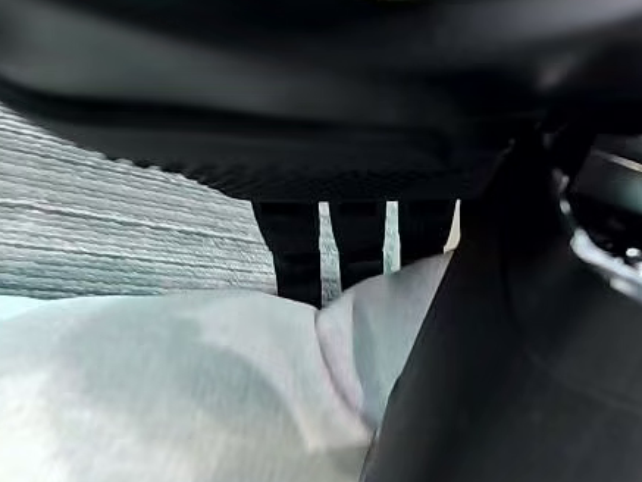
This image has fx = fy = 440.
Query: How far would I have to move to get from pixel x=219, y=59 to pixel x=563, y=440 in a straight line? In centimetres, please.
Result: 7.0 centimeters
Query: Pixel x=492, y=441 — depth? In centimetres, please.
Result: 6.9 centimeters
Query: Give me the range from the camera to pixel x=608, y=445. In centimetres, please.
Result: 5.8 centimeters
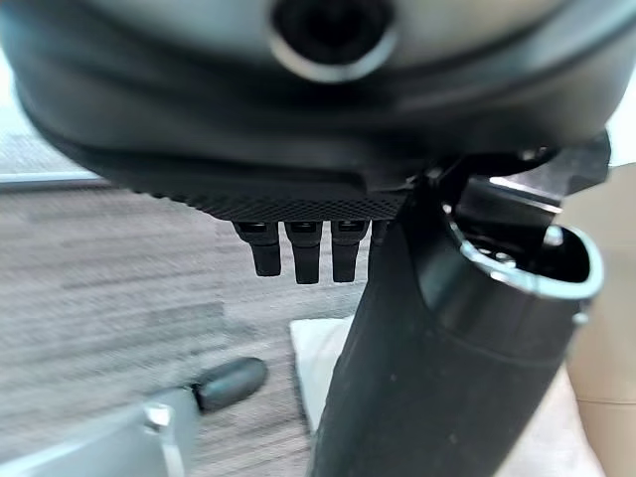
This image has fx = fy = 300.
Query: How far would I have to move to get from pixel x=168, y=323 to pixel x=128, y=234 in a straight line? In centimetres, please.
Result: 17.4 centimeters
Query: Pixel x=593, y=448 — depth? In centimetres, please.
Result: 33.2 centimeters
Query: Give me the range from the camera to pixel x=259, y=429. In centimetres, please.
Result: 54.1 centimeters
